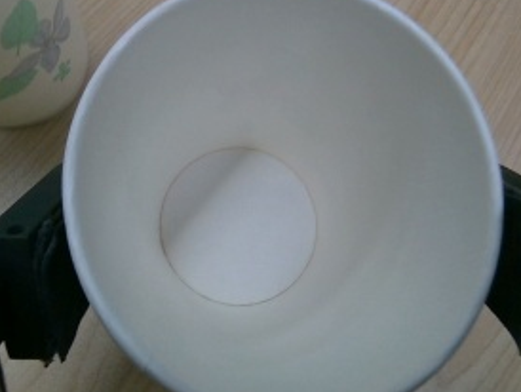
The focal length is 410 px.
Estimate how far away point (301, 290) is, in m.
0.117
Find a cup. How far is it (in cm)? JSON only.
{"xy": [284, 196], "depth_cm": 13.7}
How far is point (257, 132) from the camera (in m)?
0.128
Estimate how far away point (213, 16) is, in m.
0.082
